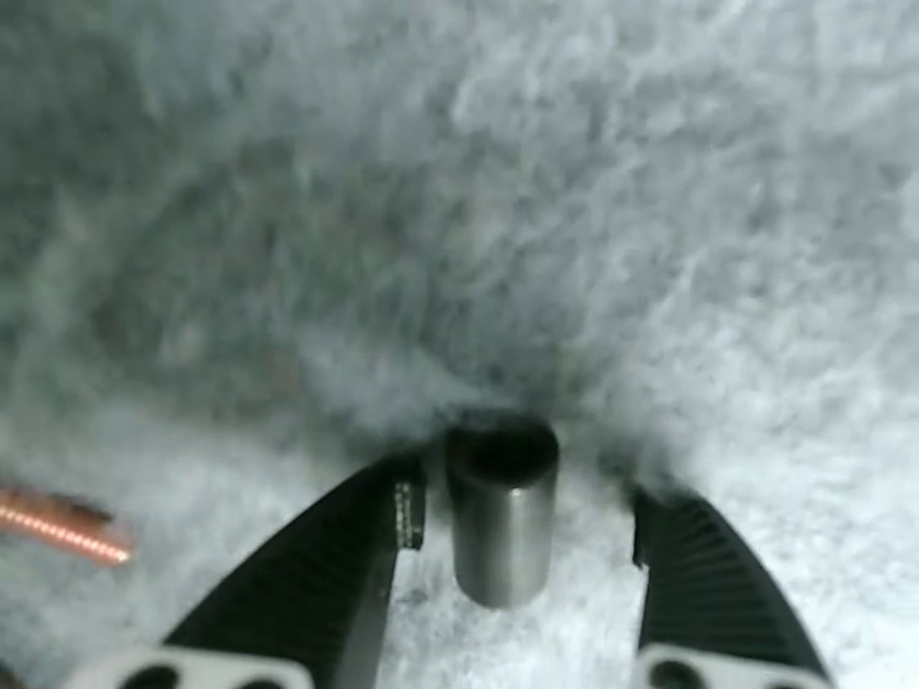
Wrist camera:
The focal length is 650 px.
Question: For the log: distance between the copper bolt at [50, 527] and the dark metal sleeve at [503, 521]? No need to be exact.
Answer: approx. 9 centimeters

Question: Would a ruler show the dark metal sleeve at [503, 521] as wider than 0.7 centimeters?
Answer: yes

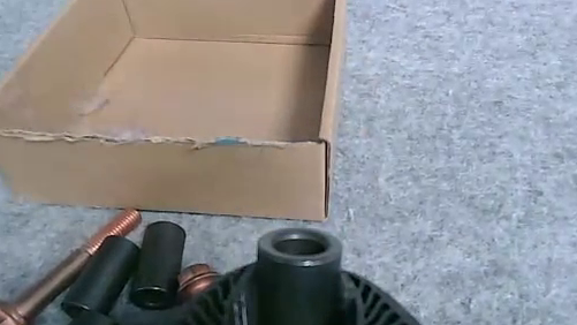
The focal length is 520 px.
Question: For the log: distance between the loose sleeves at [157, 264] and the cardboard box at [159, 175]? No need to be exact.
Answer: approx. 4 centimeters

